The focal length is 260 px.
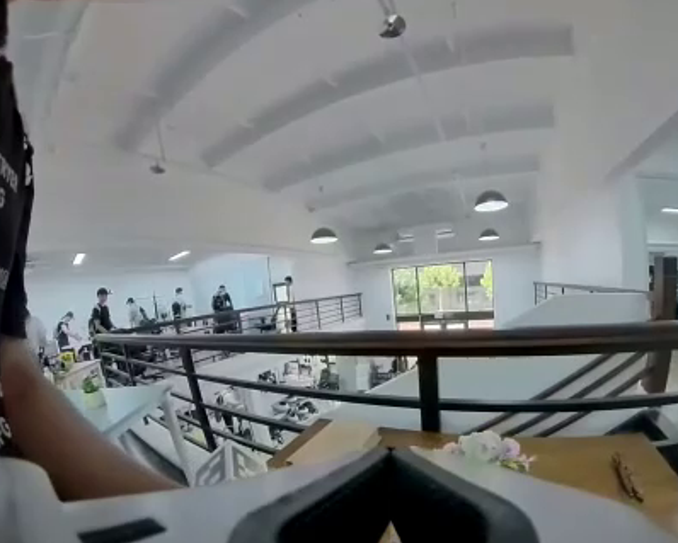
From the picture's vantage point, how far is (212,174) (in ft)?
16.086

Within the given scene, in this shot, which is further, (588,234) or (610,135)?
(588,234)

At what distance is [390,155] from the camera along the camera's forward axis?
176.73 inches

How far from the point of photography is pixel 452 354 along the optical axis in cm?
64.0

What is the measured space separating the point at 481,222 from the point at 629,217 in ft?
12.841

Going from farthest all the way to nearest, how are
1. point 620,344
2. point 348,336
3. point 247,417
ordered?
point 247,417, point 348,336, point 620,344

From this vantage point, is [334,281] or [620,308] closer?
[620,308]

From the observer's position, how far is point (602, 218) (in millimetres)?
2203

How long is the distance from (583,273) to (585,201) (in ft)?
3.671

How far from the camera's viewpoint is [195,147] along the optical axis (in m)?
4.133

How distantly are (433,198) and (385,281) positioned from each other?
2334mm

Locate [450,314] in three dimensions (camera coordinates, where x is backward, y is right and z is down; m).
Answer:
(-5.701, 2.652, 0.983)

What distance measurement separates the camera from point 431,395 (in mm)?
679

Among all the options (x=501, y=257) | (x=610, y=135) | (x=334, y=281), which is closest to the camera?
(x=610, y=135)

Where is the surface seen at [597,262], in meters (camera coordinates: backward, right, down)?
(-2.441, 3.420, -0.279)

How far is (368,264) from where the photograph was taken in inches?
261.39

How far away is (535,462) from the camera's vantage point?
36.5 cm

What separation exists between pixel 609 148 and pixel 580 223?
1655mm

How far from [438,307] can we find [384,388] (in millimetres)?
4095

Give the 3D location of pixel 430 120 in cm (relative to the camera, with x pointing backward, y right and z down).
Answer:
(-370.9, 131.5, -244.2)

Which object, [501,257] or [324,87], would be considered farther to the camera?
[501,257]

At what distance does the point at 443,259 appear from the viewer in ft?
19.269

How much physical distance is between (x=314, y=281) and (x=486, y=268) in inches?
168.39
